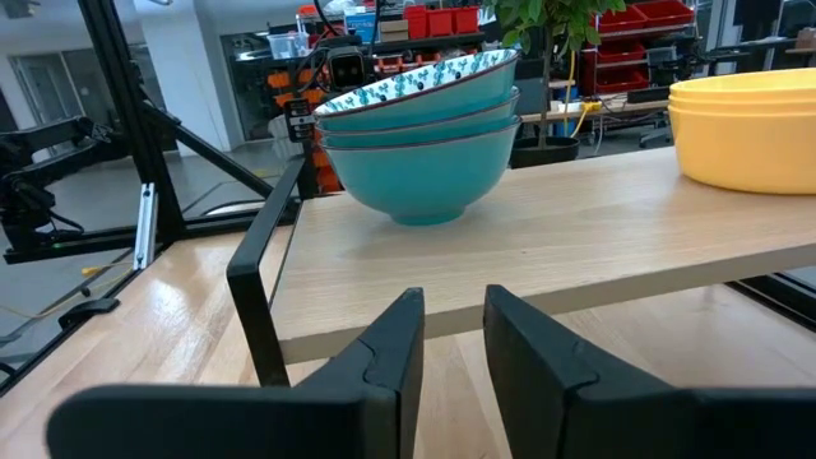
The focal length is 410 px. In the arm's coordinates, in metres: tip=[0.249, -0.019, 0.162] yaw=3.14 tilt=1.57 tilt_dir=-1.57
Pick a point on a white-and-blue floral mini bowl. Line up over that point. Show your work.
White-and-blue floral mini bowl: pixel (480, 121)
Spot straight below the gripper: (459, 402)
Gap right in the picture: about 0.029 m
Gap up in the picture: about 0.119 m
Picture right, in the arm's axes = (cos(yaw), sin(yaw)) = (cos(3.14), sin(3.14)) = (-1.000, 0.002)
Picture up, in the arm's axes = (-sin(yaw), cos(yaw)) = (-0.002, -1.000)
Move = gap right * picture right + gap up * picture up = 0.029 * (-1.000, 0.002) + 0.119 * (-0.002, -1.000) = (-0.029, -0.119) m
Target = tip + move = (0.249, -0.019) + (-0.029, -0.119) = (0.220, -0.138) m
Length of the move = sqrt((-0.029)^2 + (-0.119)^2) = 0.122 m
Lined up already (within 0.02 m)? 0.122 >= 0.02, so no
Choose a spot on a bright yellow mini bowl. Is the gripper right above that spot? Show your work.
Bright yellow mini bowl: pixel (735, 107)
Spot straight below the gripper: (459, 402)
Gap right in the picture: about 0.175 m
Gap up in the picture: about 0.141 m
Picture right, in the arm's axes = (cos(yaw), sin(yaw)) = (cos(3.14), sin(3.14)) = (-1.000, 0.002)
Picture up, in the arm's axes = (-sin(yaw), cos(yaw)) = (-0.002, -1.000)
Move = gap right * picture right + gap up * picture up = 0.175 * (-1.000, 0.002) + 0.141 * (-0.002, -1.000) = (-0.175, -0.141) m
Target = tip + move = (0.249, -0.019) + (-0.175, -0.141) = (0.074, -0.160) m
Length of the move = sqrt((-0.175)^2 + (-0.141)^2) = 0.225 m
Lined up (within 0.02 m)? 0.225 >= 0.02, so no
